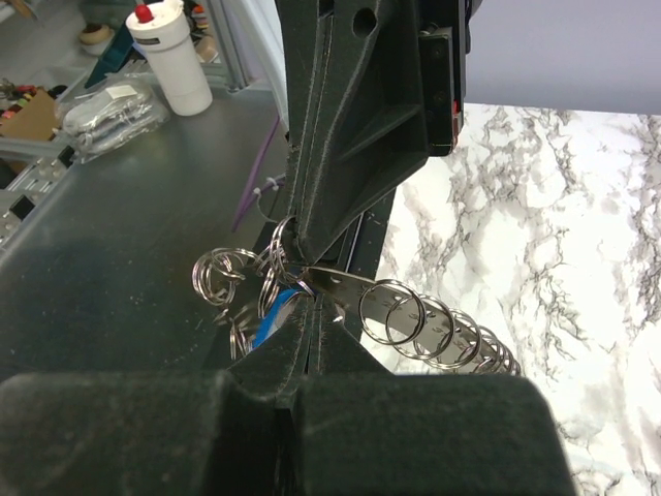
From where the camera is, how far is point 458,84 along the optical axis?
16.8cm

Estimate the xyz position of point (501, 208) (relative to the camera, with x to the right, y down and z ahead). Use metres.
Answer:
(0.220, -0.055, 0.529)

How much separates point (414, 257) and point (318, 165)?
380 mm

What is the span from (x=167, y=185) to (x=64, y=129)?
0.22 meters

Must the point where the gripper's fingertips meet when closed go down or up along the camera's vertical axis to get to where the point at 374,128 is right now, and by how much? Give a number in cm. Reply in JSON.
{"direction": "up", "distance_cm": 6.7}

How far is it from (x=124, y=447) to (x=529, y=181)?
1.981ft

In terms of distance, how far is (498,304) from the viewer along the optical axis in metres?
0.45

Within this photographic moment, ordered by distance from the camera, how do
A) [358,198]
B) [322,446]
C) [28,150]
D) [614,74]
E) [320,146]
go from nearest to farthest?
[322,446] < [320,146] < [358,198] < [614,74] < [28,150]

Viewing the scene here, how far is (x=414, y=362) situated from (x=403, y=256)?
0.14m

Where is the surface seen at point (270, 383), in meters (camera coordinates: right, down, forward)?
(-0.011, 0.024, 0.072)

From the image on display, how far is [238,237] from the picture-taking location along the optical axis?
547 mm

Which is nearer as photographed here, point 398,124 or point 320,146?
point 320,146

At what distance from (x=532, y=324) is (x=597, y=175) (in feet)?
0.84

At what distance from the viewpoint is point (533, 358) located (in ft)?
1.35

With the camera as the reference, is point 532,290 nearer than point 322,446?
No

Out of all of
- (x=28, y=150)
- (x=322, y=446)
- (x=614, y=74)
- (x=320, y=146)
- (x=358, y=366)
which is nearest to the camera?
(x=322, y=446)

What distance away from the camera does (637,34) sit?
55.7 cm

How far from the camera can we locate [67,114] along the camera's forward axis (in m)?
0.68

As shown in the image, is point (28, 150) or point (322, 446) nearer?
point (322, 446)

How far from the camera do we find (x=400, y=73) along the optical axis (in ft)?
0.52

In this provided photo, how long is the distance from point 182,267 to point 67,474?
0.53 meters

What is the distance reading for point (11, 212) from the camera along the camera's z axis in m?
0.60

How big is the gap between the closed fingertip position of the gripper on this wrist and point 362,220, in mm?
404

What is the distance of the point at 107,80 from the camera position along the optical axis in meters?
0.71

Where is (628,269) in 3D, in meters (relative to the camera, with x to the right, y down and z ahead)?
(0.338, 0.022, 0.459)

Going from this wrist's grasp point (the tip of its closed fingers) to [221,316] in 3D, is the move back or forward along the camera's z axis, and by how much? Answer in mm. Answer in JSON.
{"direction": "forward", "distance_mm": 315}

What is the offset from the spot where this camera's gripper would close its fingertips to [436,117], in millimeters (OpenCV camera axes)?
(50, -76, 22)
